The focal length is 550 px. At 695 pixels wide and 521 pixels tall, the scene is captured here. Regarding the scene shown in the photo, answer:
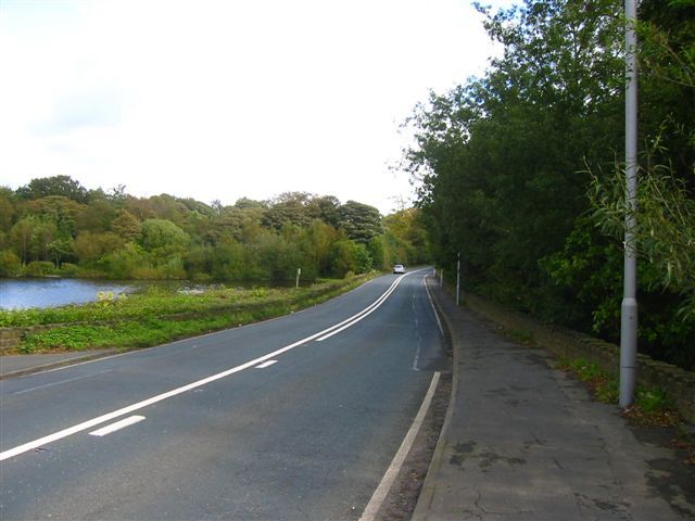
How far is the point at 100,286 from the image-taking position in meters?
57.6

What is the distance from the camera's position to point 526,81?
38.6ft

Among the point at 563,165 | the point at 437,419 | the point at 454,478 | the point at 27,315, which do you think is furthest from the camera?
the point at 27,315

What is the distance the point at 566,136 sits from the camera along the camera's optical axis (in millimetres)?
10477

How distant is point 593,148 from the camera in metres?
9.70

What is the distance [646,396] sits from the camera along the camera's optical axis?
6.95 m

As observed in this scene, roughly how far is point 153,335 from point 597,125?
43.9 ft

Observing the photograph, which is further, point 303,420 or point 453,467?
point 303,420

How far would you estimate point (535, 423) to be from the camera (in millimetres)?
6730

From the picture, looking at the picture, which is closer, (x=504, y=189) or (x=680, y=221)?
(x=680, y=221)

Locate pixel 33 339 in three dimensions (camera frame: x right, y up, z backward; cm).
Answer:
(-794, -199, -1399)

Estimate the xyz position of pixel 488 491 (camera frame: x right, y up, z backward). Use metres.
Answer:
(1.16, -1.91, -4.58)

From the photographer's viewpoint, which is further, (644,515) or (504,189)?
(504,189)

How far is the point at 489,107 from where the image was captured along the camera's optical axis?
19.7 m

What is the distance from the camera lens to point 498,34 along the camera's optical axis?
1379cm

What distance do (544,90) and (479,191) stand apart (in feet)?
19.9

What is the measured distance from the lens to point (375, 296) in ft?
147

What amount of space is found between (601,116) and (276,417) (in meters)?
7.83

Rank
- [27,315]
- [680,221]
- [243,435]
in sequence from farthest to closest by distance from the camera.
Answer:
[27,315], [243,435], [680,221]

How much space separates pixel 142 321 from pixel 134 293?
1991cm

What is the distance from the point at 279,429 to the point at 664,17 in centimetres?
732

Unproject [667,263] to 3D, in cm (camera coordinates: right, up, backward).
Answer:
(213, -2, -369)

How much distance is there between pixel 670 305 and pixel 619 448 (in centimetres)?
436
